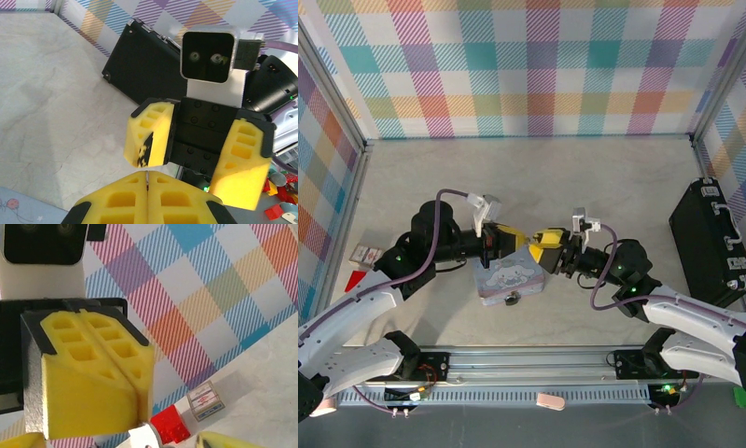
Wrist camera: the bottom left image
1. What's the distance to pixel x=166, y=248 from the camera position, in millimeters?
The depth is 723 millimeters.
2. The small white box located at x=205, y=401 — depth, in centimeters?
That's 59.9 centimeters.
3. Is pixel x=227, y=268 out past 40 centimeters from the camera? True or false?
True
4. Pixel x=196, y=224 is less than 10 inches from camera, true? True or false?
False
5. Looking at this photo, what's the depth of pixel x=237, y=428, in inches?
It's about 20.3 inches away.
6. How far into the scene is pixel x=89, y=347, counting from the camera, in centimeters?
Looks like 12.2 centimeters.
